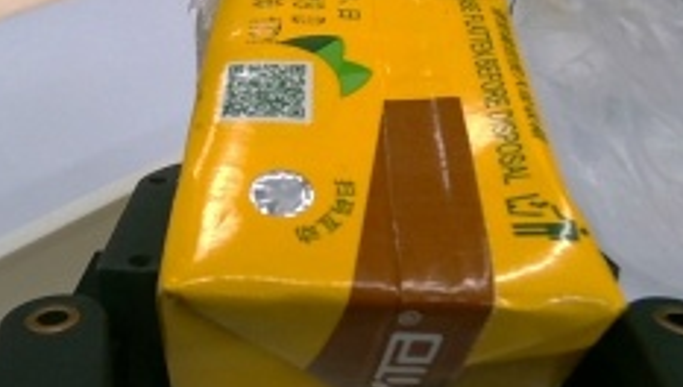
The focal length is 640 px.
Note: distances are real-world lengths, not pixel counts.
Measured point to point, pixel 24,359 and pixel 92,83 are 0.218 metres apart.
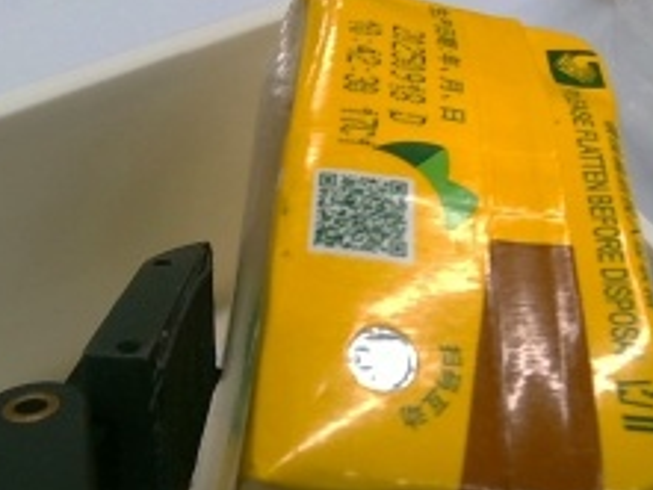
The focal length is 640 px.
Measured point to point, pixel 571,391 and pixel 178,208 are 0.096 metres apart.
